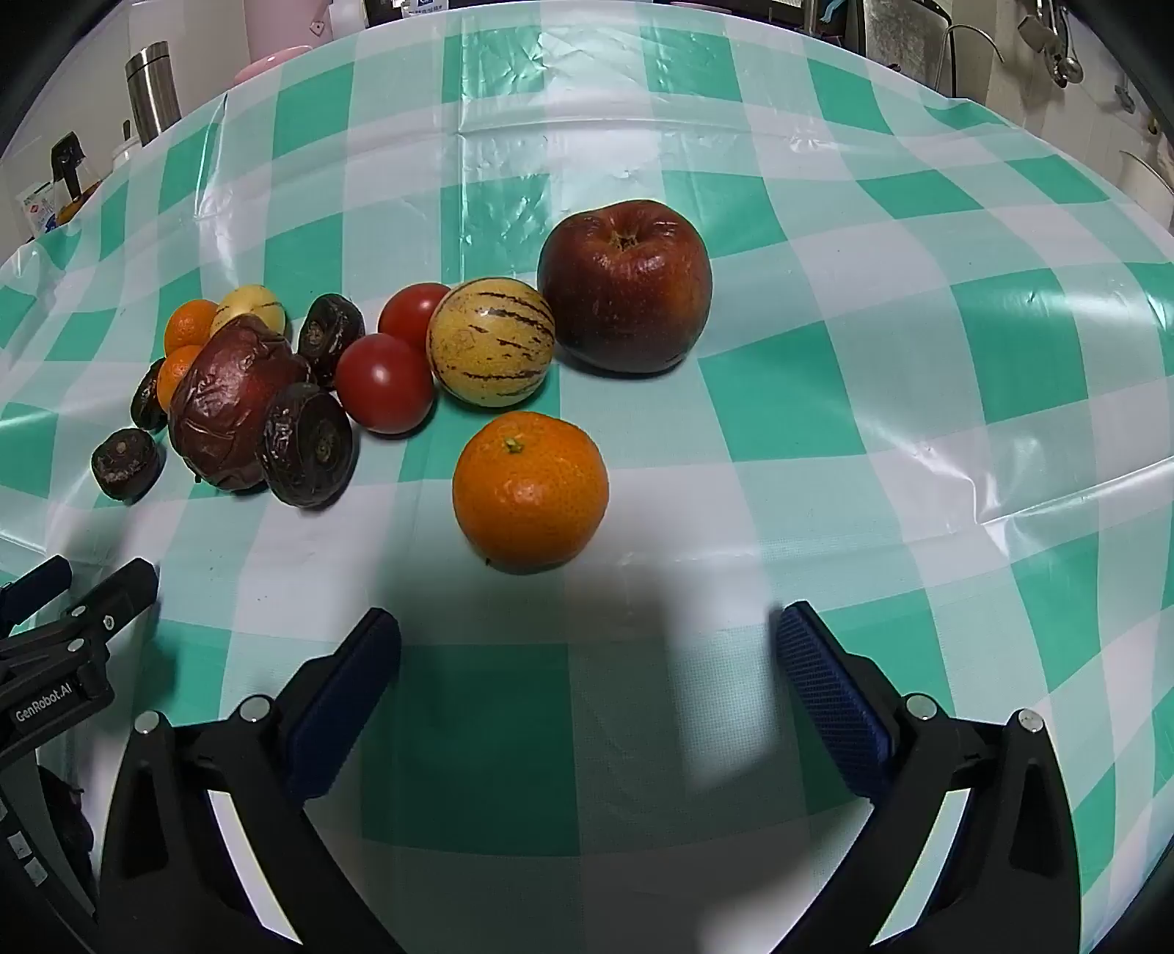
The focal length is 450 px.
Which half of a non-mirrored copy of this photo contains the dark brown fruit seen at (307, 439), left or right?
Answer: left
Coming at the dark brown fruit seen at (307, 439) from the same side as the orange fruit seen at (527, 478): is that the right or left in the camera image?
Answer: right
